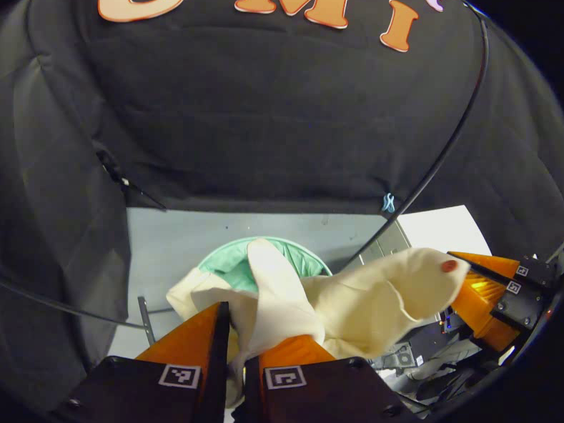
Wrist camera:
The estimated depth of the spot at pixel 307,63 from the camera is 51.6 cm.
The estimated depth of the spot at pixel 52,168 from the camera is 44.0 cm.
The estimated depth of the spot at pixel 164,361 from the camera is 6.9 cm.
